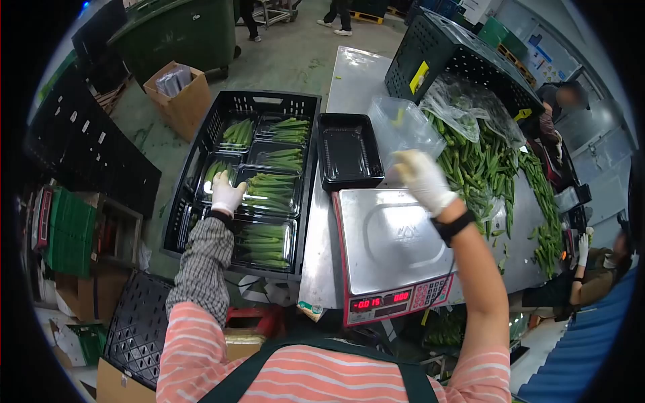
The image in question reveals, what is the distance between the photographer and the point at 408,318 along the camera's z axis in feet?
3.774

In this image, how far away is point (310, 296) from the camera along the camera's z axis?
1.486ft

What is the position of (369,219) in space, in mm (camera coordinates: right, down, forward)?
(83, 34, 424)

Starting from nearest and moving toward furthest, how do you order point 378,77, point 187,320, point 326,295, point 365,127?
point 187,320 → point 326,295 → point 365,127 → point 378,77

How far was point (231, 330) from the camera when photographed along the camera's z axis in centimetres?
67.6

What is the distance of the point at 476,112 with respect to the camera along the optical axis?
1.766ft

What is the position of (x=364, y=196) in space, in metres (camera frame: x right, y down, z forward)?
(0.073, -0.015, 0.440)

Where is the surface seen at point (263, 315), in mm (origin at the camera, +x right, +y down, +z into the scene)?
(-368, 622, 982)

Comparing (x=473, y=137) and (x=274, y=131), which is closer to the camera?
(x=473, y=137)

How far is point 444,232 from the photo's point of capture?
299mm

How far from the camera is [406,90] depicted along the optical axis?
1.960 feet

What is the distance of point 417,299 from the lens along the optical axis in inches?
17.07

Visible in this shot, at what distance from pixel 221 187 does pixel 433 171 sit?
424 mm

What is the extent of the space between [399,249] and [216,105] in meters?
0.732

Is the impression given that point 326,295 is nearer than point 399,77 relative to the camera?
Yes

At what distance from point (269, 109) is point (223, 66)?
1533mm

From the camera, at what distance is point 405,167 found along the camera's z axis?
33.0 cm

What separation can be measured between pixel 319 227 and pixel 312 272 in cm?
11.4

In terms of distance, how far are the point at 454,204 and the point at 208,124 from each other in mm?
732

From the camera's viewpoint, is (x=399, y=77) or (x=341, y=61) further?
(x=341, y=61)

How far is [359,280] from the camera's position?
383 millimetres

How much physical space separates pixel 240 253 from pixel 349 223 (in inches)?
13.03

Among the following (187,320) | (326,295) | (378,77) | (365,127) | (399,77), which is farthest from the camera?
(378,77)
